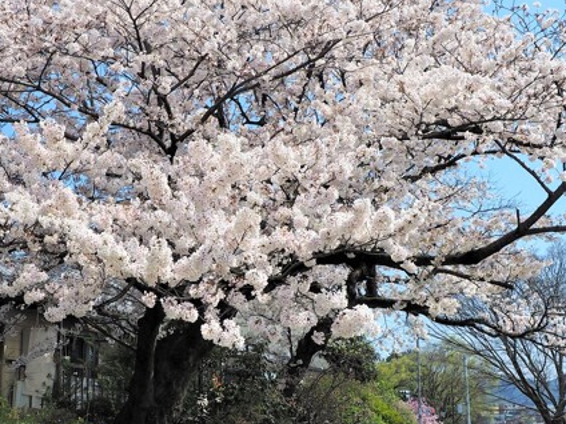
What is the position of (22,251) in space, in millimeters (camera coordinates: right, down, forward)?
(-2756, 414, 9414)

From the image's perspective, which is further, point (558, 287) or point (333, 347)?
point (558, 287)

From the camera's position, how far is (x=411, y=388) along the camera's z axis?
59325 millimetres

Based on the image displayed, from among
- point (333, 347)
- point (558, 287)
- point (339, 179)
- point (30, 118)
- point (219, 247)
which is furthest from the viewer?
point (558, 287)

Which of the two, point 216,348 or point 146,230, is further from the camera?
point 216,348

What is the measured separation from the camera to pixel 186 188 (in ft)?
29.0

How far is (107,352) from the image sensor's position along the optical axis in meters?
13.1

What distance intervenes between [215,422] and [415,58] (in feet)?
17.7

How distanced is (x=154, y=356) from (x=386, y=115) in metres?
3.83

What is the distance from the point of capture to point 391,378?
37.1 m

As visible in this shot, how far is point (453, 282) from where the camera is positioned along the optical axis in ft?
40.8

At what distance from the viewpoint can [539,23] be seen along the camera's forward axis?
12155 mm

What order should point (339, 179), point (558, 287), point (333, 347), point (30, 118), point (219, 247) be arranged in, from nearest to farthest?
point (219, 247) < point (339, 179) < point (30, 118) < point (333, 347) < point (558, 287)

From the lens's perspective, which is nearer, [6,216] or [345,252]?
[6,216]

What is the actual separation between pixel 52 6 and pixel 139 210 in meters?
3.40

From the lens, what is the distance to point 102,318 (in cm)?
1204

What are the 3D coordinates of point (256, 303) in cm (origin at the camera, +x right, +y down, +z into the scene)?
(-31, 106, 1060)

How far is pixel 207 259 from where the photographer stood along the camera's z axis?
8.10 meters

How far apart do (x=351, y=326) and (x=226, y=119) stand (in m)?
3.65

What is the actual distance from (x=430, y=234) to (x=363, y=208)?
2508 mm

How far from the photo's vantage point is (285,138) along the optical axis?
1037 cm

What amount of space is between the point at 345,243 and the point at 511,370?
24.1m

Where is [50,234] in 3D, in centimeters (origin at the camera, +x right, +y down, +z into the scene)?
(-221, 21, 849)
